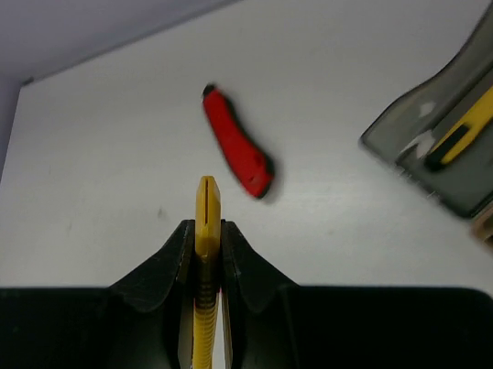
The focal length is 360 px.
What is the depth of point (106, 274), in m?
0.47
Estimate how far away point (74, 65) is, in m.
0.65
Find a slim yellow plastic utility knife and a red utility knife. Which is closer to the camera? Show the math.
Slim yellow plastic utility knife: pixel (488, 106), depth ≈ 24.8 cm
Red utility knife: pixel (250, 163), depth ≈ 34.1 cm
Depths: 24.8 < 34.1
Closer: slim yellow plastic utility knife
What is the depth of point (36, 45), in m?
0.62
